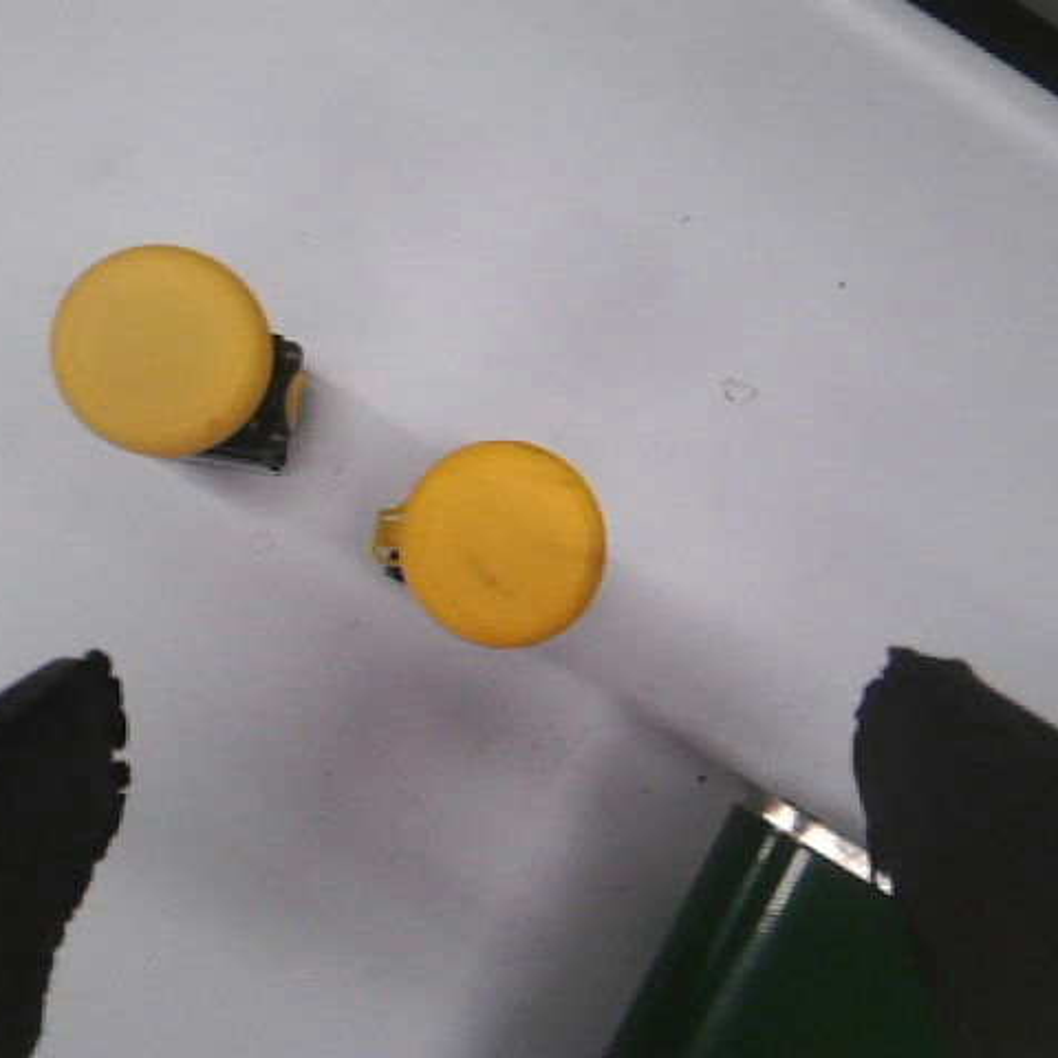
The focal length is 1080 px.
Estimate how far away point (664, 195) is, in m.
0.283
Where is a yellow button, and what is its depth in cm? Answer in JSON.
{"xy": [159, 342], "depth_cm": 19.2}
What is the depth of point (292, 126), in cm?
27.5
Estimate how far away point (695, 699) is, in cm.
27.1
